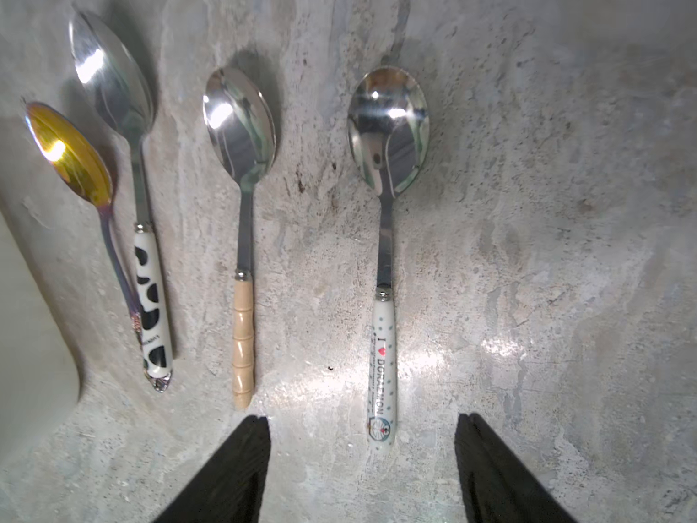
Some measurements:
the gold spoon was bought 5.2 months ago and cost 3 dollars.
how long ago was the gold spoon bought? 5.2 months ago
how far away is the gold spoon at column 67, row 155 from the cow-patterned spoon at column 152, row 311 About 8.7 cm
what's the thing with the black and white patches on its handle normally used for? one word eating
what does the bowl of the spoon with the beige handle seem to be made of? shiny metal
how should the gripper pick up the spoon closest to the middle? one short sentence grip it gently across the middle of its handle and lift it slowly.
